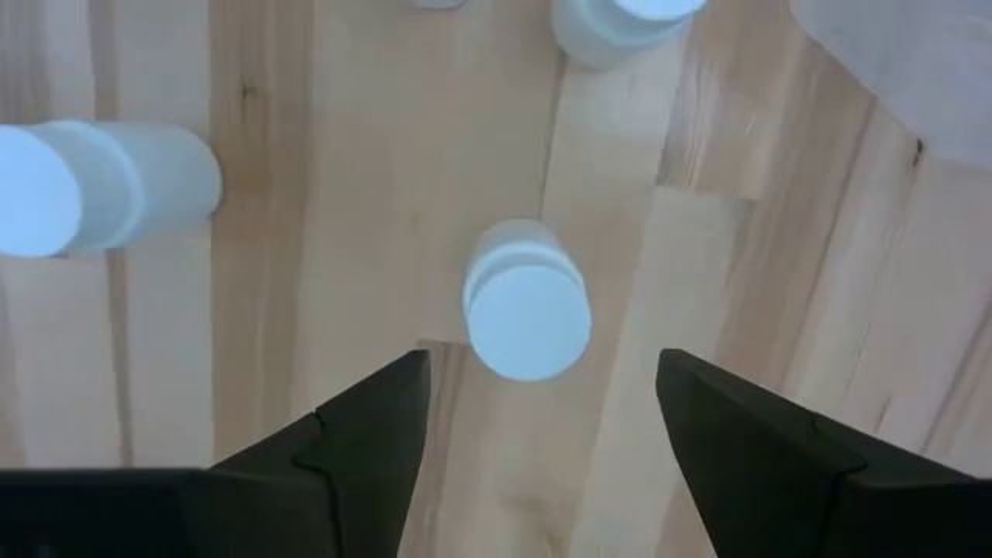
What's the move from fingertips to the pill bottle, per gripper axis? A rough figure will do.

0.00 m to the left, 0.00 m up, 0.04 m forward

